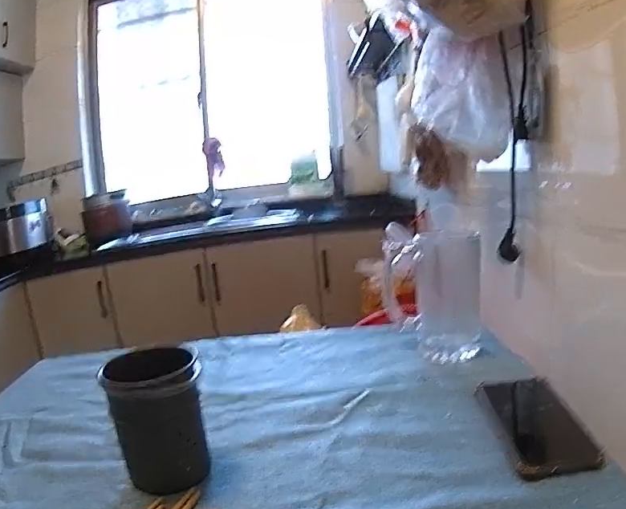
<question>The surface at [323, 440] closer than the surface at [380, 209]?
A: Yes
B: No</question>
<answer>A</answer>
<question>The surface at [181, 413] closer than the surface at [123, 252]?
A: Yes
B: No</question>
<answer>A</answer>
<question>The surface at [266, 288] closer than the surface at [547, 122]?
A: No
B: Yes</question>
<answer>A</answer>
